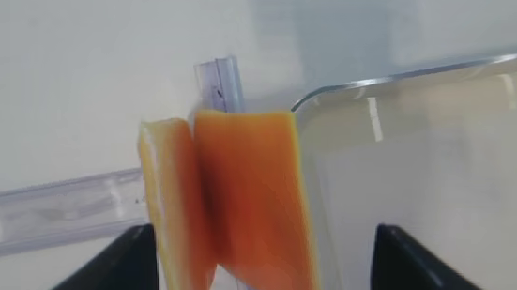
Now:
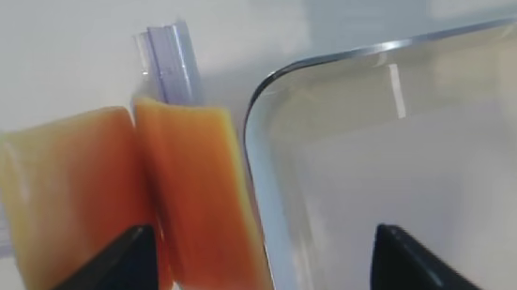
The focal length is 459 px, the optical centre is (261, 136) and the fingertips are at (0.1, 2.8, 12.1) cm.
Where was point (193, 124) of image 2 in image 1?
[261, 125]
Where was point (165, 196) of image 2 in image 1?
[223, 189]
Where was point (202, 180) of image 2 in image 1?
[265, 169]
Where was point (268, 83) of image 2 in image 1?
[302, 102]
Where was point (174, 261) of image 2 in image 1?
[222, 246]
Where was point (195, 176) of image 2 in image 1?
[258, 166]
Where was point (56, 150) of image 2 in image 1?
[167, 140]
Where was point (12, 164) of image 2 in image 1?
[149, 144]
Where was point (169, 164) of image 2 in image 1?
[233, 161]
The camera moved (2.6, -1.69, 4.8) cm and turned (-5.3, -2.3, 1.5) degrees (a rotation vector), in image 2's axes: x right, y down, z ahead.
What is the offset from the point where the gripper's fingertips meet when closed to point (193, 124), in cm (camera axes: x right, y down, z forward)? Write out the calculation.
In image 1: (261, 125)
Lens distortion: small
Without the rotation = (261, 125) rotated by (5.3, 2.3, -1.5) degrees = (279, 82)
Disparity in x = 279 - 193 = 86 px
Pixels from centre = 279 - 261 = 18 px
Depth = (focal length × move right - pixels from centre × move ahead) / disparity = (459 × 2.6 - 18 × 4.8) / 86 = (1193.4 - 86.4) / 86 = 1107 / 86 = 12.9 cm
Right of the camera = (x - centre x) × depth / focal length = (193 - 261) × 12.9 / 459 = -1.9 cm
Down from the camera = (y - centre y) × depth / focal length = (124 - 136) × 12.9 / 459 = -0.3 cm
From the fingertips = (right, down, depth) - fingertips = (-1.9, -0.3, 12.9) - (0.1, 2.8, 12.1) = (-2.0, -3.1, 0.8) cm
If I closed now, would that point be between the fingertips? no
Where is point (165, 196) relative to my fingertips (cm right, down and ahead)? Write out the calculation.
In image 1: (223, 189)
Lens distortion: small
Without the rotation = (223, 189) rotated by (5.3, 2.3, -1.5) degrees = (243, 147)
Disparity in x = 243 - 165 = 78 px
Pixels from centre = 243 - 261 = -18 px
Depth = (focal length × move right - pixels from centre × move ahead) / disparity = (459 × 2.6 - (-18) × 4.8) / 78 = (1193.4 - (-86.4)) / 78 = 1279.8 / 78 = 16.4 cm
Right of the camera = (x - centre x) × depth / focal length = (165 - 261) × 16.4 / 459 = -3.4 cm
Down from the camera = (y - centre y) × depth / focal length = (196 - 136) × 16.4 / 459 = 2.1 cm
From the fingertips = (right, down, depth) - fingertips = (-3.4, 2.1, 16.4) - (0.1, 2.8, 12.1) = (-3.5, -0.7, 4.3) cm
If I closed now, would that point be between the fingertips? no
